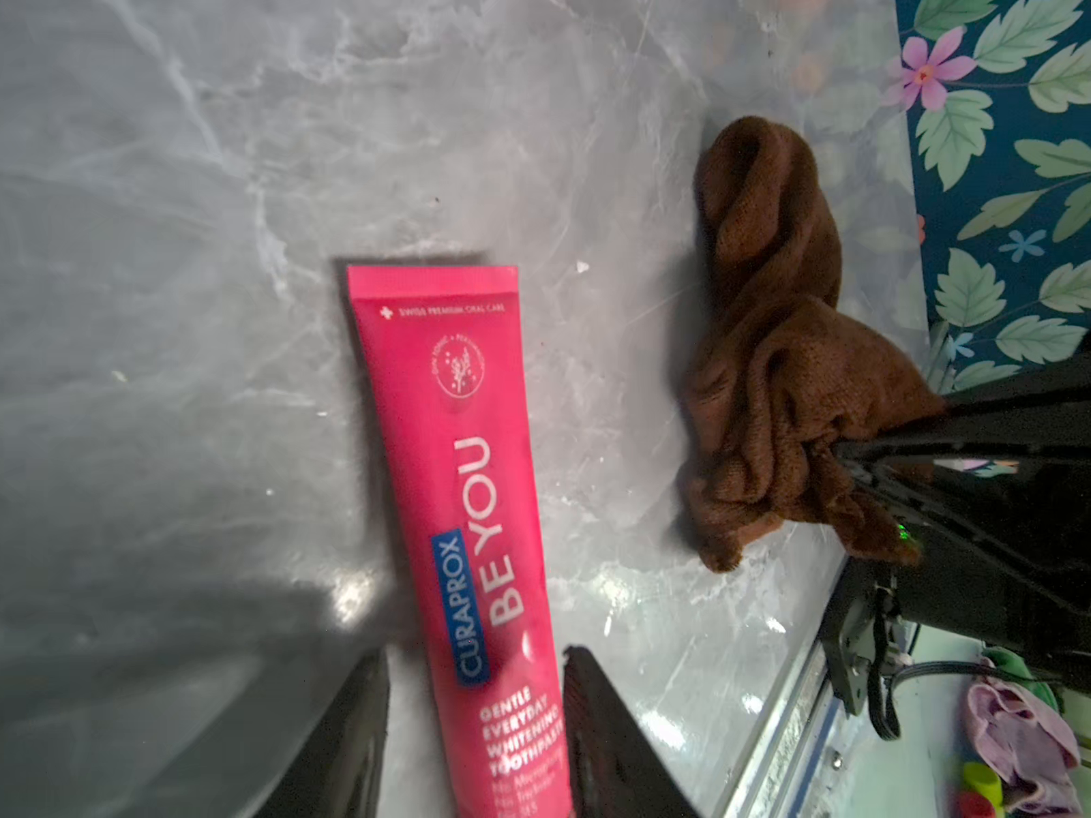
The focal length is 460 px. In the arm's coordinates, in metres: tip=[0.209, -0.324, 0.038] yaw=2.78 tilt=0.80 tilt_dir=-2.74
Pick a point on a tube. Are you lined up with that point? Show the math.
Tube: at (461, 424)
Spot straight below the gripper: (467, 654)
Offset right in the image ≈ -0.002 m
Offset up in the image ≈ 0.048 m
Image right, in the arm's axes = (cos(yaw), sin(yaw)) = (cos(2.78), sin(2.78)) = (-0.935, 0.354)
Image up, in the arm's axes = (-sin(yaw), cos(yaw)) = (-0.354, -0.935)
Move = offset right × image right + offset up × image up = -0.002 × (-0.935, 0.354) + 0.048 × (-0.354, -0.935) = (-0.015, -0.046) m
Target = tip + move = (0.209, -0.324) + (-0.015, -0.046) = (0.194, -0.370) m
Length of the move = √((-0.015)² + (-0.046)²) = 0.048 m
Lined up (within 0.02 m)? 0.048 ≥ 0.02, so no
